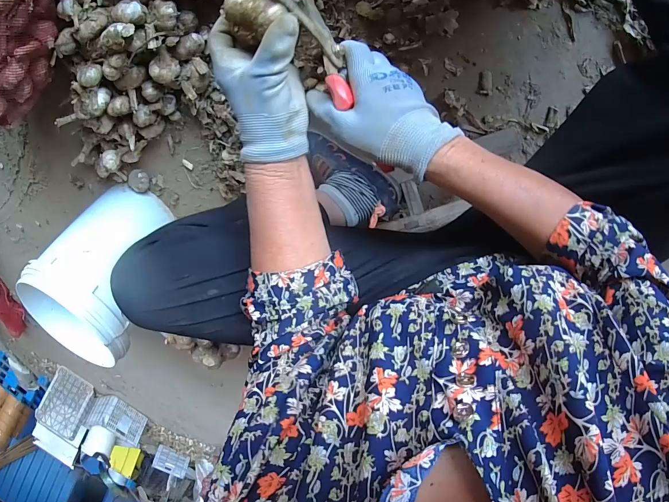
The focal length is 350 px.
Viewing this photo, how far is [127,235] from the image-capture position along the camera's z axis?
0.651 meters

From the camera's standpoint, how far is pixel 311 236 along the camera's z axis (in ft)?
1.069

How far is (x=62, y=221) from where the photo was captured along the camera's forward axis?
3.099 feet

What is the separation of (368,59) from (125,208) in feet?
2.175

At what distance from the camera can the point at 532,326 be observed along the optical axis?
19.8 centimetres

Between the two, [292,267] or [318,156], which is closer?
[292,267]

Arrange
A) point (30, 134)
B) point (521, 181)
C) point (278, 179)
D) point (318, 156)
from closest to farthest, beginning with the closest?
point (521, 181)
point (278, 179)
point (318, 156)
point (30, 134)

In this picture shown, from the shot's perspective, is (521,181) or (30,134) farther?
(30,134)

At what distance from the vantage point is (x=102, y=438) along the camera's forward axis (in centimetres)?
222.0

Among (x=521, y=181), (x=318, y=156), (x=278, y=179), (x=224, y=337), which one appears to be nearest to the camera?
(x=521, y=181)

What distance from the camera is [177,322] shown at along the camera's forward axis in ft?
1.274

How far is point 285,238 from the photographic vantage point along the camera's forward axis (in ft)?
1.023

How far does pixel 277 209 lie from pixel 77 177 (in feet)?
2.785

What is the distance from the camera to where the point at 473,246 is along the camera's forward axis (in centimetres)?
34.8

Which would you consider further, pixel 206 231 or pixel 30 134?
pixel 30 134

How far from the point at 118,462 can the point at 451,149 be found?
20.792 ft

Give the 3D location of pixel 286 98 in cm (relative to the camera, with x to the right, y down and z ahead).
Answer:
(-3.8, -12.4, 26.4)

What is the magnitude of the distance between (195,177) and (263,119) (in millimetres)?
533

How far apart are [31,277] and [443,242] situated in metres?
0.760

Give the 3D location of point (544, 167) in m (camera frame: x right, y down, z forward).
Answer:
(0.199, -0.082, 0.285)

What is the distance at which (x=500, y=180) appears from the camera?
253mm

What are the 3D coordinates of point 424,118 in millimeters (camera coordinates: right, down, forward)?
(76, -112, 274)

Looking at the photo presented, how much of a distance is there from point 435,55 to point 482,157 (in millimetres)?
313
